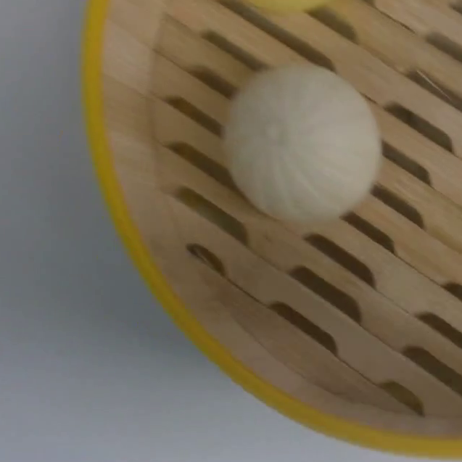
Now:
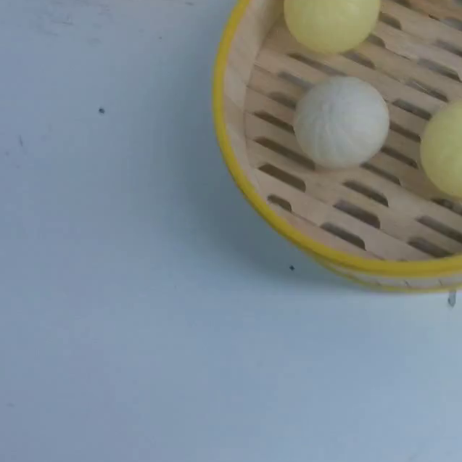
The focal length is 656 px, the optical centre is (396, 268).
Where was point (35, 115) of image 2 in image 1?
out of view
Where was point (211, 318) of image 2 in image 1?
[105, 389]
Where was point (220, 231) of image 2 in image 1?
[120, 266]
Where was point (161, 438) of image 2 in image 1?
out of view
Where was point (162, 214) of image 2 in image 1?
[38, 229]
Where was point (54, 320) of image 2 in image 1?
out of view
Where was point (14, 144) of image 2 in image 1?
out of view
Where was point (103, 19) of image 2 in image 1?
out of view
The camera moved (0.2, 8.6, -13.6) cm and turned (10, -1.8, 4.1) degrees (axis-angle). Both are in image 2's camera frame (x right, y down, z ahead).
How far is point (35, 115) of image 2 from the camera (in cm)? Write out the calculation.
In image 1: out of view, so can't triangulate
Depth ≈ 49.5 cm
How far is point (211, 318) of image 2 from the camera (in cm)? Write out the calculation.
In image 1: (105, 389)
Lens distortion: small
Corrected for the turn = (105, 389) rotated by (-10, 1.8, -4.1) degrees = (129, 531)
Disparity in y = 531 - 318 = 213 px
Pixels from centre = 531 - 268 = 263 px
Depth = (focal length * move down - pixels from centre * move ahead) / disparity = (656 * 8.6 - 263 * (-13.6)) / 213 = (5641.6 - (-3576.8)) / 213 = 9218.4 / 213 = 43.3 cm
